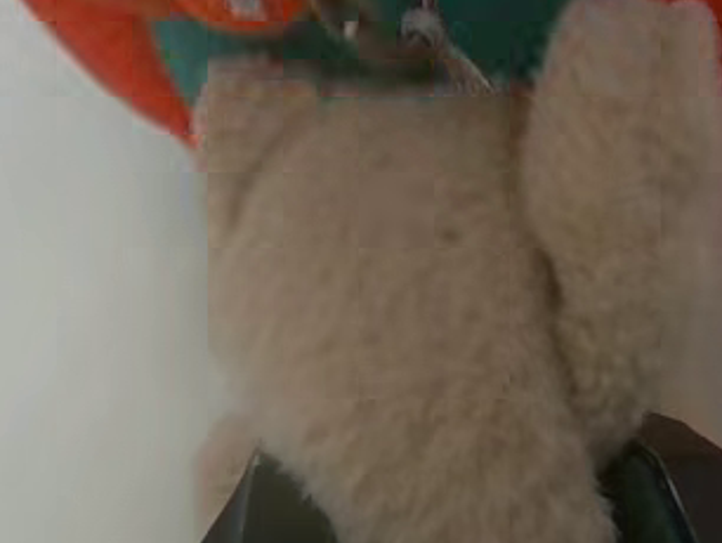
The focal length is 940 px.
Judging by eye, the beige plush toy near <430, 409> is 0.068 metres from the camera.
Relative to the camera, the spot at pixel <345, 175> sits at a depth of 0.077 metres.
Measured from the camera, the closer of the spot at pixel <130, 34> and the spot at pixel <576, 421> is the spot at pixel <576, 421>.
The front-to-back separation from the spot at pixel <508, 402> back to the spot at pixel <201, 114> is 0.022 metres.
The camera sees the spot at pixel <491, 90> at a depth of 0.082 metres.
A straight line from the beige plush toy near <430, 409> to the spot at pixel <130, 34> would be 0.068 metres long.
The depth at the spot at pixel <572, 131> is 0.073 metres.
